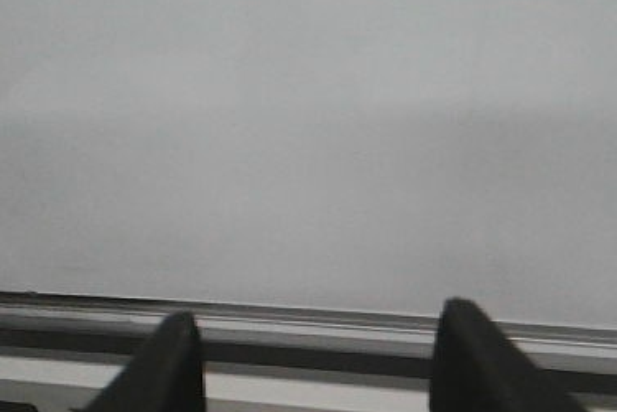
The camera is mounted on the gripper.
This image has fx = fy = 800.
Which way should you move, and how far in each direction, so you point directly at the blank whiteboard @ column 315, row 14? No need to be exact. Move 0 cm to the left and 2 cm up.
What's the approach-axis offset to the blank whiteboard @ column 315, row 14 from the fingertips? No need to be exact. 15 cm more.
